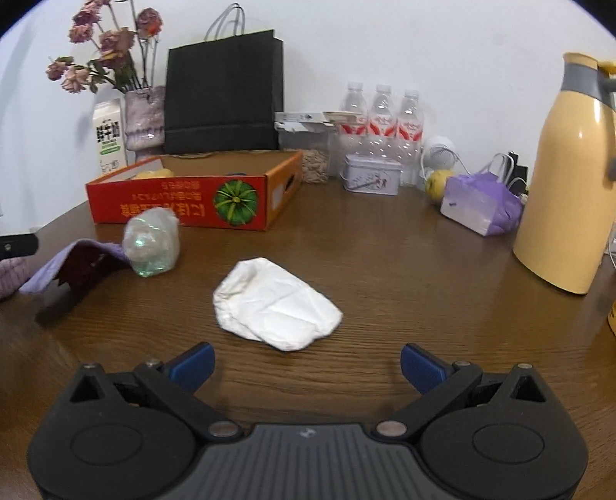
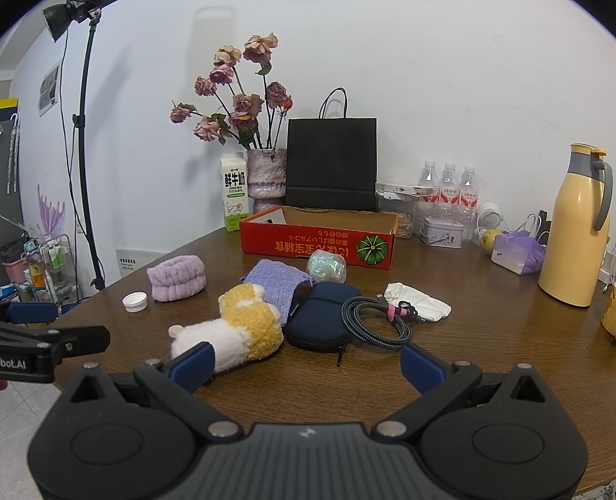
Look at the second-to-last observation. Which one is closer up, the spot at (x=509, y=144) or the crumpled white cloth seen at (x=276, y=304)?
The crumpled white cloth seen at (x=276, y=304).
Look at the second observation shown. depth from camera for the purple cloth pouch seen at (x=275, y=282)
Around 37.5 centimetres.
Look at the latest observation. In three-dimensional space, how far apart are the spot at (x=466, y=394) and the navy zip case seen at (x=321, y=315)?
Around 26.3 centimetres.
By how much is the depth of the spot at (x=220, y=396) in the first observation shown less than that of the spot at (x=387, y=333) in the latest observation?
18.8 centimetres.
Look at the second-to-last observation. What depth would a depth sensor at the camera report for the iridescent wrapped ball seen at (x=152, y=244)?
Around 23.1 centimetres.
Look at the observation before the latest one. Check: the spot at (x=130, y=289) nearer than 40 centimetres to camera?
Yes.
